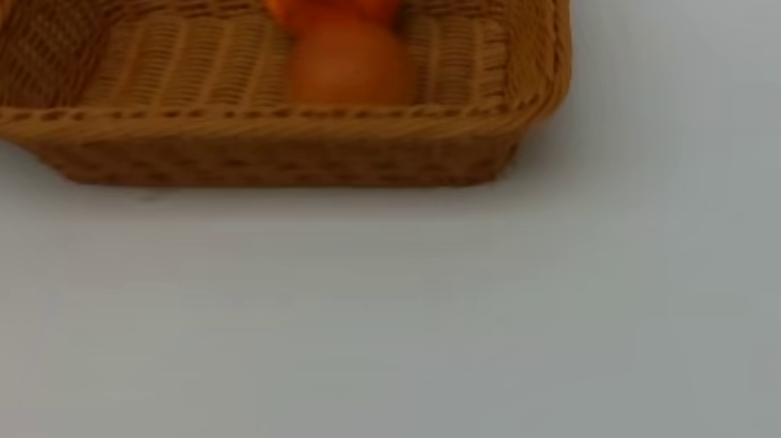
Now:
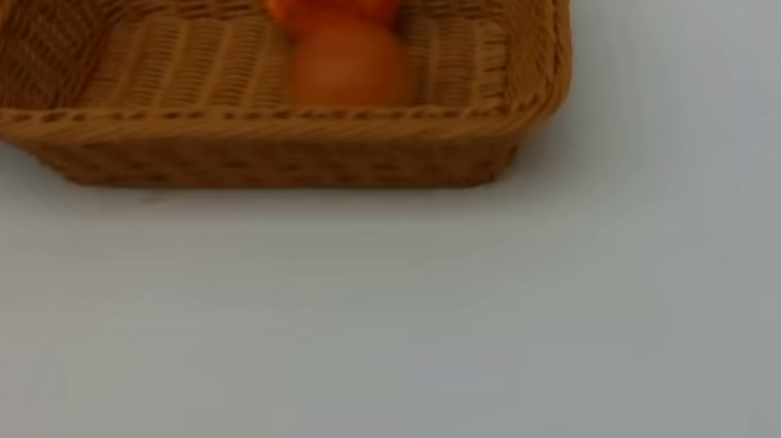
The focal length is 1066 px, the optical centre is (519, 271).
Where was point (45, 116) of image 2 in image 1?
[44, 114]
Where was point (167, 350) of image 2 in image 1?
[167, 349]
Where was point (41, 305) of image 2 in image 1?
[41, 304]
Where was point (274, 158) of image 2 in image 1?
[273, 157]
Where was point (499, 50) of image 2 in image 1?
[499, 49]
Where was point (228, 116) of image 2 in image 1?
[227, 114]
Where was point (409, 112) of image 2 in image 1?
[408, 111]
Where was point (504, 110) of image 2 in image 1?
[505, 109]
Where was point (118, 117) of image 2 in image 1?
[117, 116]
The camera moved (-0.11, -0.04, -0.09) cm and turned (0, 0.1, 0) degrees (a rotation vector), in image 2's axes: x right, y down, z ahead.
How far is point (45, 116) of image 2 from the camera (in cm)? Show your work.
Same point in image 1: (44, 114)
Lens distortion: small
Without the rotation = (44, 114) rotated by (0, -0.1, 0) degrees = (42, 114)
Parallax in x = 42 − 45 = -3 px, too small to triangulate
Depth by eye ≈ 49.5 cm
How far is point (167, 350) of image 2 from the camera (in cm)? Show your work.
Same point in image 1: (167, 349)
Lens distortion: small
Without the rotation = (167, 349) rotated by (0, -0.1, 0) degrees = (165, 349)
Parallax in x = 165 − 167 = -2 px, too small to triangulate
Depth by eye ≈ 48.5 cm
